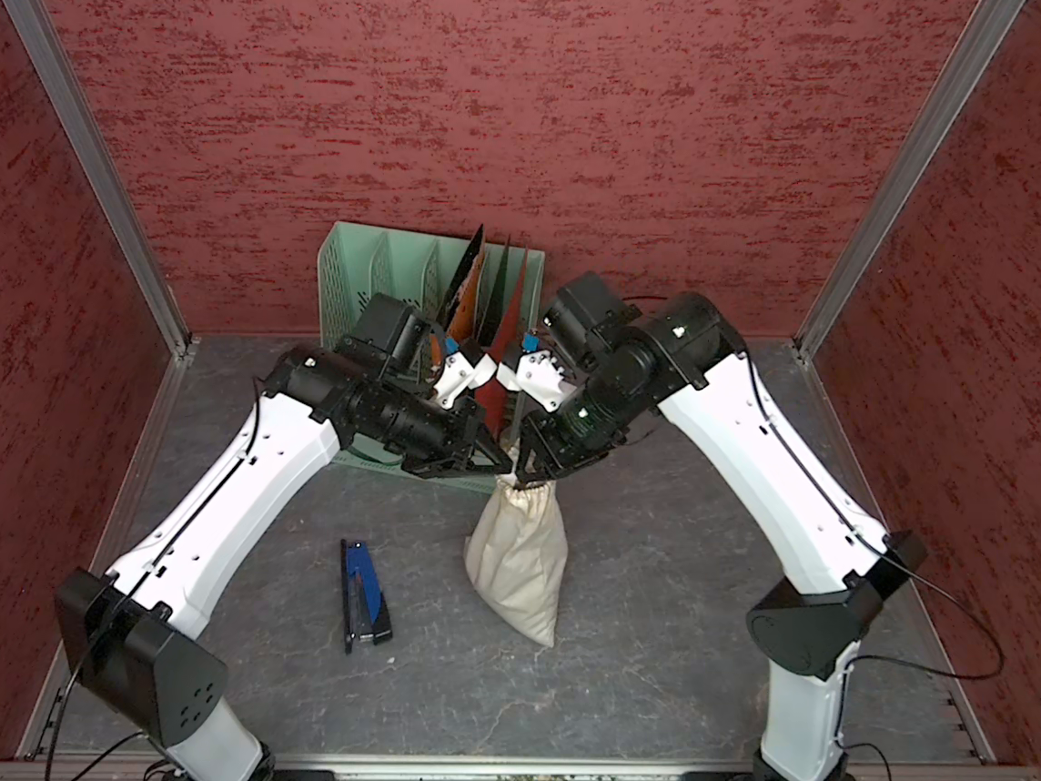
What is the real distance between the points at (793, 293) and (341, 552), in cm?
91.0
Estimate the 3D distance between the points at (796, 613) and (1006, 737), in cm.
60.2
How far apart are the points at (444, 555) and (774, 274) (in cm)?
75.9
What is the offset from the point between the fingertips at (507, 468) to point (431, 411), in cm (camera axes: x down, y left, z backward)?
-6.2, 7.8, 6.9
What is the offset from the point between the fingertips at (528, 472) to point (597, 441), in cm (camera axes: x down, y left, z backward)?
-4.1, -5.5, 10.1
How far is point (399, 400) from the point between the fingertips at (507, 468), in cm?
15.8
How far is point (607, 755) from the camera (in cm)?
79.7
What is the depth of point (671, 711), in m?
0.829
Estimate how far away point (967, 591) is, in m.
0.885
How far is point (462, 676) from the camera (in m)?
0.853
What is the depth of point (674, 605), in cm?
91.5
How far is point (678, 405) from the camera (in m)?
0.502
